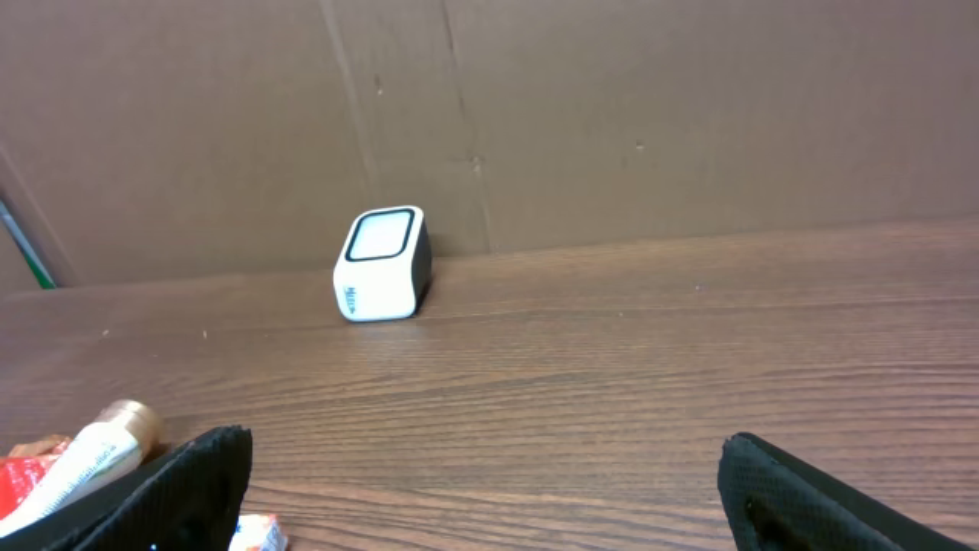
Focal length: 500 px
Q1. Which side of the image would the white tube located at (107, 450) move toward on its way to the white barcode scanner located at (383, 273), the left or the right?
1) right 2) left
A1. 1

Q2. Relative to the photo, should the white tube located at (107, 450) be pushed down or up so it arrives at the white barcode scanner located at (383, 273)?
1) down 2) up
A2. 2

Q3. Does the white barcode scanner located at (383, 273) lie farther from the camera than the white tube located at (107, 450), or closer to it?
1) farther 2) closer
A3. 1

